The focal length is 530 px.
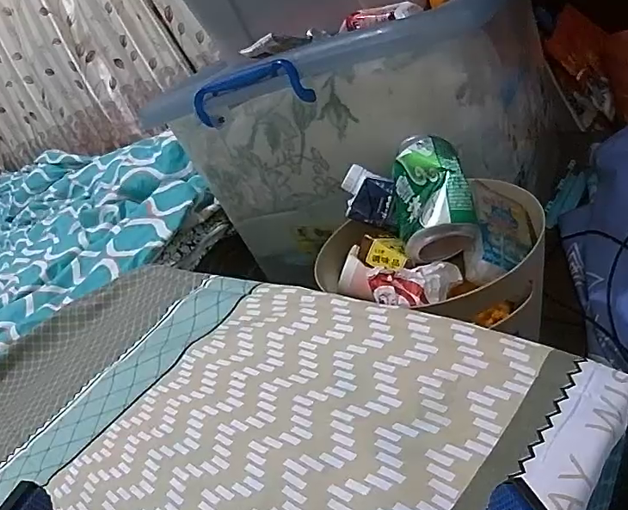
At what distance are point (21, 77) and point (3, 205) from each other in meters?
0.52

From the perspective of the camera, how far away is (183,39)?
54.23 inches

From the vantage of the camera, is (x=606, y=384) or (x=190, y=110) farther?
(x=190, y=110)

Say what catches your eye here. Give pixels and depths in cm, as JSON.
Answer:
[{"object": "round beige bin", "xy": [516, 296], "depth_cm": 40.1}, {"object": "crushed green can", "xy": [430, 193], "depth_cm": 42.2}, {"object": "small blue-and-white carton", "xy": [370, 194], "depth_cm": 50.0}]

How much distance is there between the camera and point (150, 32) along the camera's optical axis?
140.6cm

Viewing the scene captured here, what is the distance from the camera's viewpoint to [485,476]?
8.77 inches

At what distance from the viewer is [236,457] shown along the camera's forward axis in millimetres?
296

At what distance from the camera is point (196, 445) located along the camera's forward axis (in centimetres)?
31.8

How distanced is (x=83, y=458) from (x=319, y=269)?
264 mm

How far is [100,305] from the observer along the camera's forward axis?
61.1 cm

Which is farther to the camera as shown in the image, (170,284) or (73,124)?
(73,124)

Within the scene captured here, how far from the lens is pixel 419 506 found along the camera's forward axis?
0.727ft

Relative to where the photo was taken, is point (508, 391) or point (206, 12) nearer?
point (508, 391)

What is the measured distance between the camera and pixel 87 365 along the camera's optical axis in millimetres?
496

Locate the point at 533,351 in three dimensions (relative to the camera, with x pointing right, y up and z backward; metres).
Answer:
(0.123, -0.050, -0.274)

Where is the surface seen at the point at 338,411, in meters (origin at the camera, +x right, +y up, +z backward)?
(0.015, -0.090, -0.299)

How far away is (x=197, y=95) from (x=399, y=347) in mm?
396

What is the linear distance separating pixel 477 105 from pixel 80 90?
1.56m
